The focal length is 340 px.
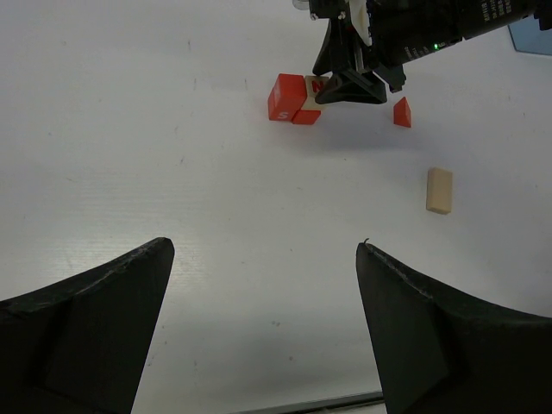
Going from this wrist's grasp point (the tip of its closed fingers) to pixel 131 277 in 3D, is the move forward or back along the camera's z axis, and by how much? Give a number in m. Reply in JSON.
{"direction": "back", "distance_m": 0.039}

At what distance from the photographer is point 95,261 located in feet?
1.124

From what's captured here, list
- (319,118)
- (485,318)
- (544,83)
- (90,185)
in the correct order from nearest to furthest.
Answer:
(485,318)
(90,185)
(319,118)
(544,83)

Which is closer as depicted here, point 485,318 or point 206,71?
point 485,318

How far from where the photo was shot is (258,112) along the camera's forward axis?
0.429 metres

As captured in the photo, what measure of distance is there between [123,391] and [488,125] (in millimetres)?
593

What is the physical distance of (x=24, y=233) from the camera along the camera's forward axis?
33.3cm

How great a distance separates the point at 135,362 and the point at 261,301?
0.265 meters

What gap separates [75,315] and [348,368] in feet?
1.184

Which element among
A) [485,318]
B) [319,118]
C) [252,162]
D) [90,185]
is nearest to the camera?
[485,318]

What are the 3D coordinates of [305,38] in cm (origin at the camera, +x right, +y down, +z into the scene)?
(4.2, -24.2, 47.6)

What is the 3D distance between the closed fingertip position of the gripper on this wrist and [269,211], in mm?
252

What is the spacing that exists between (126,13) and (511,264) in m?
0.608

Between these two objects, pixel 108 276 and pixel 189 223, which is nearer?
pixel 108 276

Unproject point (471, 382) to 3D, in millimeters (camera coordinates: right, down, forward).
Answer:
(37, 33, 63)

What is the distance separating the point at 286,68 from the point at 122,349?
0.426 m

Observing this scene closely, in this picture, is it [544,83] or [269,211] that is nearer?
[269,211]

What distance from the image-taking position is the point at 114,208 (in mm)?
359

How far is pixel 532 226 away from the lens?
494mm

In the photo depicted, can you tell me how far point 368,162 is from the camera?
45.1cm

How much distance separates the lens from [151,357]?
334 mm

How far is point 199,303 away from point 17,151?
24.7cm

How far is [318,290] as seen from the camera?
1.288 feet

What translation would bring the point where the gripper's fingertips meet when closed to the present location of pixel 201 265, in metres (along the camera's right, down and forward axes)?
(-0.075, 0.043, 0.218)

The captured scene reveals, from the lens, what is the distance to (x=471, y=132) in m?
0.509

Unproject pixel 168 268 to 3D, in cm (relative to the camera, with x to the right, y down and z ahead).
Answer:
(-4.7, 2.6, 14.8)

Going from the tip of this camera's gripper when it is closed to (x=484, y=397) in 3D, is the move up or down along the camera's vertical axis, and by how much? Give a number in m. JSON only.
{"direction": "down", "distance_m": 0.018}
